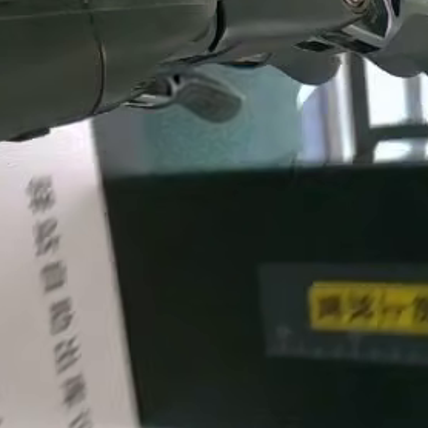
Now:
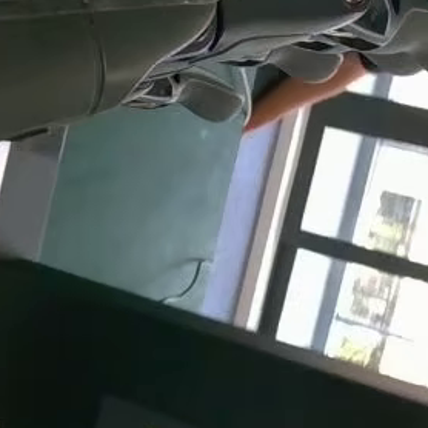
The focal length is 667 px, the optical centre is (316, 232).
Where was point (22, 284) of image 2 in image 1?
[145, 194]
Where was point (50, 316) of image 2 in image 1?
[179, 209]
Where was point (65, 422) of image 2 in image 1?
[230, 304]
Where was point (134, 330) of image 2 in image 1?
[265, 192]
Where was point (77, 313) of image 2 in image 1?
[204, 196]
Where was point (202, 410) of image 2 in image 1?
[358, 245]
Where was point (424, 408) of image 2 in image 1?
out of view
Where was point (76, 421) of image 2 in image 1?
[240, 299]
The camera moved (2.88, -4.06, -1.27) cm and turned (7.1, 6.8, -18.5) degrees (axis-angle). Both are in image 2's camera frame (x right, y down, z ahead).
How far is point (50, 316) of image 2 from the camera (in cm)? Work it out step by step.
In image 1: (179, 209)
Lens distortion: small
Without the rotation = (179, 209) rotated by (-7.1, -6.8, 18.5) degrees = (97, 234)
Disparity in y = 234 − 316 = -82 px
Pixels from centre = 234 − 232 = 2 px
Depth = (focal length × move down − pixels from centre × move ahead) ÷ disparity = (667 × (-4.06) − 2 × (-1.27)) ÷ (-82) = (-2708.02 − (-2.54)) ÷ (-82) = -2705.48 ÷ (-82) = 33.0 cm
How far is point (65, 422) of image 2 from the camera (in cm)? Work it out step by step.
In image 1: (230, 304)
Lens distortion: small
Without the rotation = (230, 304) rotated by (-7.1, -6.8, 18.5) degrees = (114, 345)
Disparity in y = 345 − 422 = -77 px
Pixels from centre = 345 − 232 = 113 px
Depth = (focal length × move down − pixels from centre × move ahead) ÷ disparity = (667 × (-4.06) − 113 × (-1.27)) ÷ (-77) = (-2708.02 − (-143.51)) ÷ (-77) = -2564.51 ÷ (-77) = 33.3 cm
